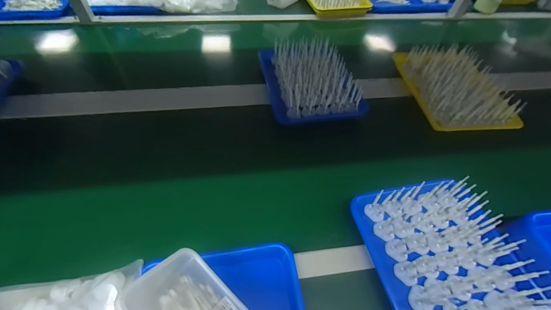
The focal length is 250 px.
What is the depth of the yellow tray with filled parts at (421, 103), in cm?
70.6
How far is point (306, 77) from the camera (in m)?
0.651
